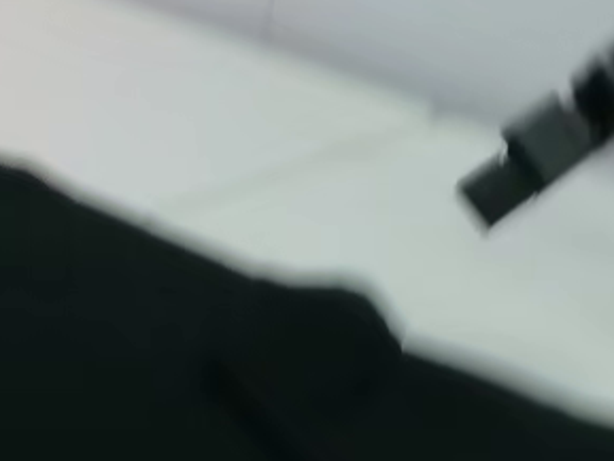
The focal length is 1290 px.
(1) Say the depth of the surface at (141, 270).
Solution: 565mm.
(2) Is the surface at (77, 1) farther from the camera than the surface at (258, 411), or is it the other way around?
Solution: The surface at (77, 1).
(3) How much distance separates the camera from the surface at (1, 374)?
Solution: 462mm.
(4) Identify the one closer to the camera: the surface at (266, 402) or the surface at (547, 332).
Solution: The surface at (266, 402).
(5) Distance from the surface at (266, 402) to the surface at (1, 374)?
Solution: 96mm.
